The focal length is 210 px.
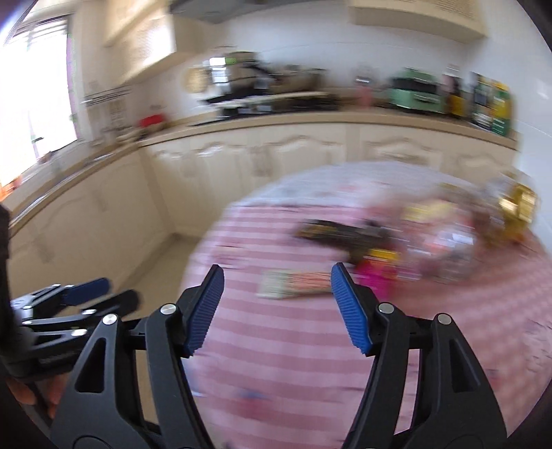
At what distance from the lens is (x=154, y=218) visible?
4.275 feet

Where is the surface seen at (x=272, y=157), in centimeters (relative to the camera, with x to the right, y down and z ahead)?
(-2.3, -23.8, 89.5)

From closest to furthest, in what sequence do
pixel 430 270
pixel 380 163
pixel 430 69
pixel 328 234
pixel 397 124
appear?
1. pixel 430 270
2. pixel 328 234
3. pixel 380 163
4. pixel 397 124
5. pixel 430 69

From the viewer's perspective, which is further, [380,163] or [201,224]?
[201,224]

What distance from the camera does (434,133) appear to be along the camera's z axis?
0.597 metres

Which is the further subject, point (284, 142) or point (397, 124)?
point (284, 142)

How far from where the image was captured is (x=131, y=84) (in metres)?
1.316

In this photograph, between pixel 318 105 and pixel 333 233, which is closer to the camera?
pixel 333 233

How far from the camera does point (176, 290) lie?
1.093m

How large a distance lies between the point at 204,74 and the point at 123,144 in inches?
34.58

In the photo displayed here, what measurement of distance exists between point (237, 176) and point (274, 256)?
2.688ft

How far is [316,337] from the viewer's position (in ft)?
0.504

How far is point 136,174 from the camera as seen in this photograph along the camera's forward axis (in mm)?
1118

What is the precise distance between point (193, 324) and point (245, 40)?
5.230 ft

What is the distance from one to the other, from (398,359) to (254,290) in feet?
0.575

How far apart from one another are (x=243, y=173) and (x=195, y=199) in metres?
0.395

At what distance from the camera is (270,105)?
90.8 centimetres

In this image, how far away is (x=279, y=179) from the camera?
0.941 m

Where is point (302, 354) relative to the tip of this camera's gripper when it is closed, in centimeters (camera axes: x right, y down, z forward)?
(1.8, 7.6, 1.3)

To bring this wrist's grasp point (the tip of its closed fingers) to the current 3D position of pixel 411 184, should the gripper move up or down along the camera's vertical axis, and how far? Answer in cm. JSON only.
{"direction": "up", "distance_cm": 9.3}

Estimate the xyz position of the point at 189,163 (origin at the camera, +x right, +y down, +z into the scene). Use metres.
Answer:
(-0.473, -0.268, 1.063)

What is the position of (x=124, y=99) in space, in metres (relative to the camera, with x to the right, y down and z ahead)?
(-1.356, -1.008, 1.324)

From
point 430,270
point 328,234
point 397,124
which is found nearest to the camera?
point 430,270

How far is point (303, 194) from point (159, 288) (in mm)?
1184

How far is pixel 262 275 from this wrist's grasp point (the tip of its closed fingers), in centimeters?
10.0

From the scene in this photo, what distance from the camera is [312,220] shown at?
29.9cm

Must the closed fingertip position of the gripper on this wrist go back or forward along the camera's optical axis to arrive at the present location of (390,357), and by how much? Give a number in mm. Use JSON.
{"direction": "back", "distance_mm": 83}
